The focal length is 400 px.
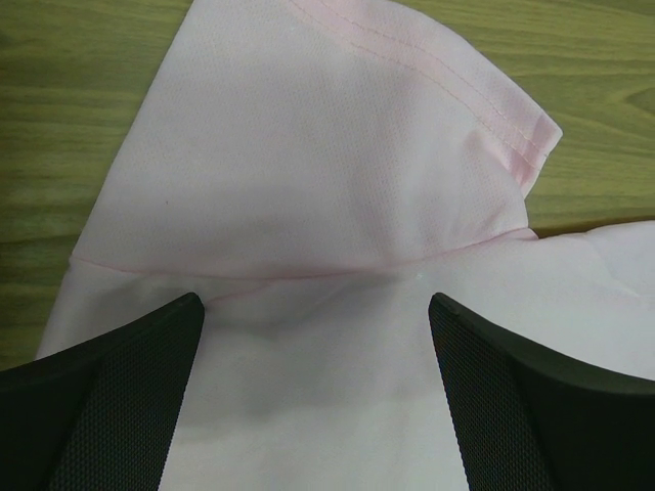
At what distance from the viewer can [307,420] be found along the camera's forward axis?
174 millimetres

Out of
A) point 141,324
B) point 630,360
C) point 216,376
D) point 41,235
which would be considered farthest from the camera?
point 630,360

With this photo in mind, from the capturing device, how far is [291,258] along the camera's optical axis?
0.158 metres

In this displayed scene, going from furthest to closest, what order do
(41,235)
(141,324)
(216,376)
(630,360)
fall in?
(630,360), (216,376), (41,235), (141,324)

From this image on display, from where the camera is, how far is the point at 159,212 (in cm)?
14.3

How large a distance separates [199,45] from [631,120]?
19.0cm

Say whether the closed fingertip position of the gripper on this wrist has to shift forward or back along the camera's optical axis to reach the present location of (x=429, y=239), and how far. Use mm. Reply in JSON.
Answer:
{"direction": "forward", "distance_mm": 21}

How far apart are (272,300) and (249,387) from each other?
0.126 feet

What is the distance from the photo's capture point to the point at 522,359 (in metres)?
0.083

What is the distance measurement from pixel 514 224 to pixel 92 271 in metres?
0.172

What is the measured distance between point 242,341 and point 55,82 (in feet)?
0.361

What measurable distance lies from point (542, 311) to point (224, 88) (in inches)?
6.80

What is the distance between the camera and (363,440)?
0.183m

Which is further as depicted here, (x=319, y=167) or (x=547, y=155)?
(x=547, y=155)

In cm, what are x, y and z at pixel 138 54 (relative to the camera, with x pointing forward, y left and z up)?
(13.2, 6.4, 6.5)

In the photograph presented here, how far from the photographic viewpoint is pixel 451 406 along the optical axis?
4.85 inches

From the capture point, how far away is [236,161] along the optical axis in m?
0.146

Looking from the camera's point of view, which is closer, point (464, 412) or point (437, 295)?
point (464, 412)

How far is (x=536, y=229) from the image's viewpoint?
0.183 metres

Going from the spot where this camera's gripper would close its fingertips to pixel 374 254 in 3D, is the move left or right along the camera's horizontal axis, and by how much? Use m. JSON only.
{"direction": "right", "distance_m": 0.024}

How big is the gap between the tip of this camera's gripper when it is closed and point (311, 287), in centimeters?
1.3

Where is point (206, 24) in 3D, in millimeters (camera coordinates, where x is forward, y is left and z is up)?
(134, 42, 77)

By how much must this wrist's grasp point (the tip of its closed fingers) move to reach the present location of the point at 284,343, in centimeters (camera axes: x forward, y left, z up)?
(1.5, 1.3, -1.9)

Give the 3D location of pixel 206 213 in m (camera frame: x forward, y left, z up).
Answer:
(0.147, 0.045, 0.014)

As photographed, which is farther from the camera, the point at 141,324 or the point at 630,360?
the point at 630,360

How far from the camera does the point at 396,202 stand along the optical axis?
6.43 inches

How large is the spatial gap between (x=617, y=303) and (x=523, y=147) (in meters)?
0.101
